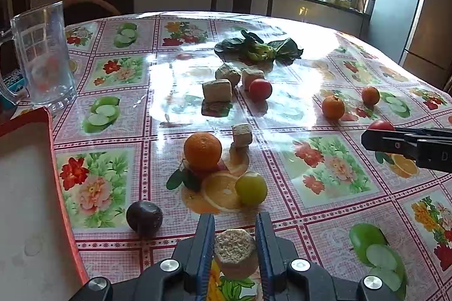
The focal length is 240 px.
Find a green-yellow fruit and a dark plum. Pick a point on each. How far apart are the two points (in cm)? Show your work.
Green-yellow fruit: at (251, 189), depth: about 19.1 cm
Dark plum: at (144, 216), depth: about 15.7 cm
Gap in the image plane: about 7.8 cm
Depth gap = 19.1 - 15.7 = 3.4 cm
Straight-line distance = sqrt(gap in the image plane^2 + depth gap^2) = sqrt(7.8^2 + 3.4^2) = 8.5 cm
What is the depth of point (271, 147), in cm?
25.7
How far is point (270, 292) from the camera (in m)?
0.070
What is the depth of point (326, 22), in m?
1.521
